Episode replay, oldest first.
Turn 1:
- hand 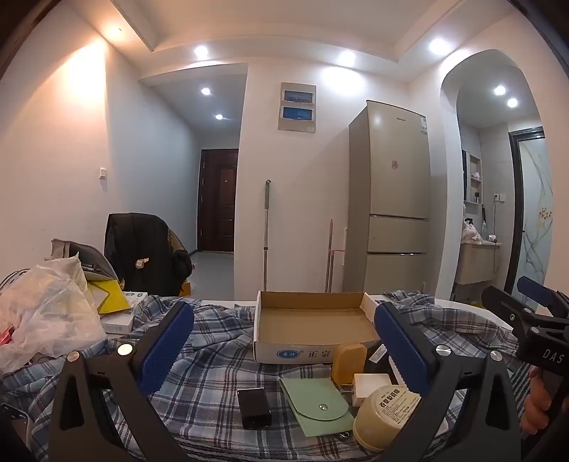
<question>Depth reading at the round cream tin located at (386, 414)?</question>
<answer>About 0.4 ft</answer>
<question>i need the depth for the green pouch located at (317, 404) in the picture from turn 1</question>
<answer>About 0.6 ft</answer>
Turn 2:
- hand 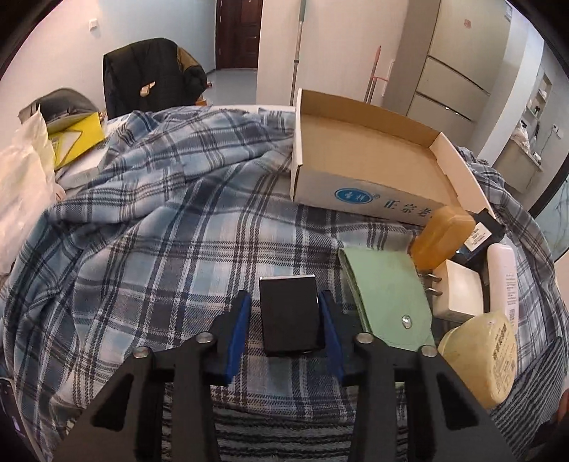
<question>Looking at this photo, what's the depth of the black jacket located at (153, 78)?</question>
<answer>About 2.6 ft</answer>
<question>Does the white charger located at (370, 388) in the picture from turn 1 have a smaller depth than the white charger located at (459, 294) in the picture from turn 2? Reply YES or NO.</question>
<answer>NO</answer>
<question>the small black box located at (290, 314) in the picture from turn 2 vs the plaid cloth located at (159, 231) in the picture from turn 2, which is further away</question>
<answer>The plaid cloth</answer>
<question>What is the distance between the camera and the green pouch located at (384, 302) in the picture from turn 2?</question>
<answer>About 0.4 ft</answer>
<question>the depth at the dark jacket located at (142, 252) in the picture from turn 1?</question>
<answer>About 4.1 ft</answer>
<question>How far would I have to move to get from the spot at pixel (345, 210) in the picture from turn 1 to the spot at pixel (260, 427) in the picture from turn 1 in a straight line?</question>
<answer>About 5.9 ft</answer>
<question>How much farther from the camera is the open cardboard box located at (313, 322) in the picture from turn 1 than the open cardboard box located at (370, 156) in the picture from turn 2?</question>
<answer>0.6 ft</answer>
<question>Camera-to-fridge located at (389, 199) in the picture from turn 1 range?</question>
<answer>About 4.3 ft</answer>
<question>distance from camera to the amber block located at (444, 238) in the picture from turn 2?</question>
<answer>About 0.4 ft</answer>
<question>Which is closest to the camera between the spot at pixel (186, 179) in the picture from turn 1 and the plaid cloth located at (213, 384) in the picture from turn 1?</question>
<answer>The plaid cloth located at (213, 384) in the picture from turn 1</answer>
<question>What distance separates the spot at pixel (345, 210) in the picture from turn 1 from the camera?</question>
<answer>About 5.9 ft</answer>
